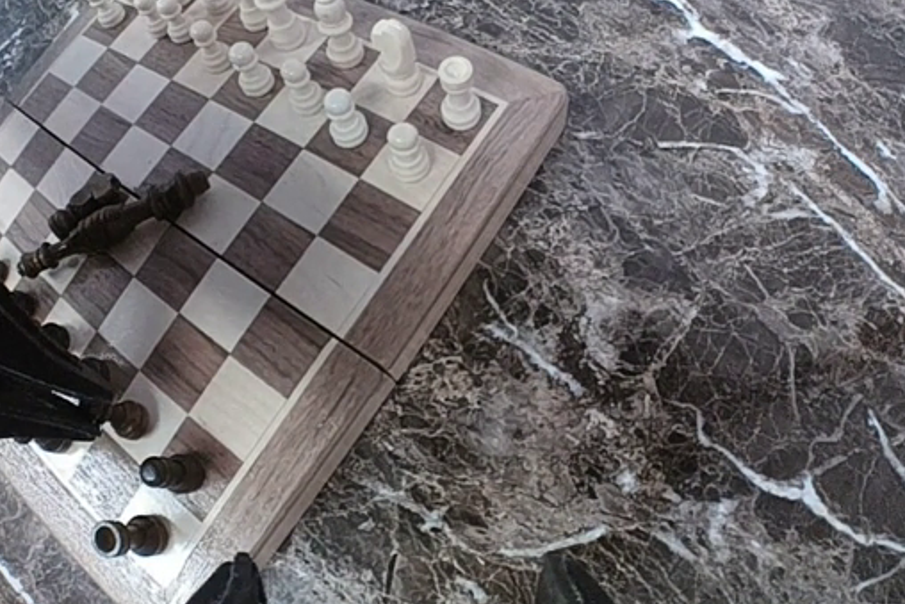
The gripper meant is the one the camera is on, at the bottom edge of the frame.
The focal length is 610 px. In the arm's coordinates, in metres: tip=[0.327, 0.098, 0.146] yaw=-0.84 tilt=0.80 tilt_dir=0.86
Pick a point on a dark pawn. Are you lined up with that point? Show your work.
Dark pawn: at (177, 473)
Spot straight below the gripper: (447, 538)
Gap right in the picture ≈ -0.094 m
Gap up in the picture ≈ 0.022 m
Picture right, in the arm's axes = (cos(yaw), sin(yaw)) = (cos(-0.84), sin(-0.84)) = (0.667, -0.745)
Picture up, in the arm's axes = (-sin(yaw), cos(yaw)) = (0.745, 0.667)
Move = gap right · picture right + gap up · picture up = -0.094 · (0.667, -0.745) + 0.022 · (0.745, 0.667) = (-0.046, 0.085) m
Target = tip + move = (0.327, 0.098) + (-0.046, 0.085) = (0.281, 0.183) m
Distance to move = √((-0.046)² + 0.085²) = 0.097 m
Lined up (within 0.02 m)? 0.097 ≥ 0.02, so no
